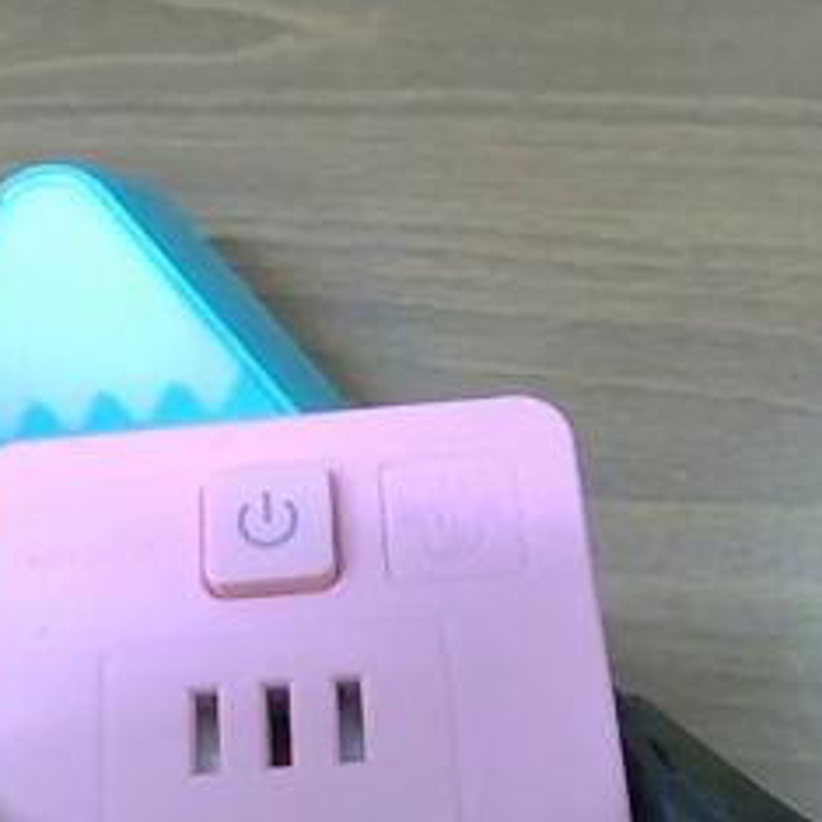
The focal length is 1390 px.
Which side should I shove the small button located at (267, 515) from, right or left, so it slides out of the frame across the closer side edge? Right.
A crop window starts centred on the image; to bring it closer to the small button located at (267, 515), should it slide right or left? Left.
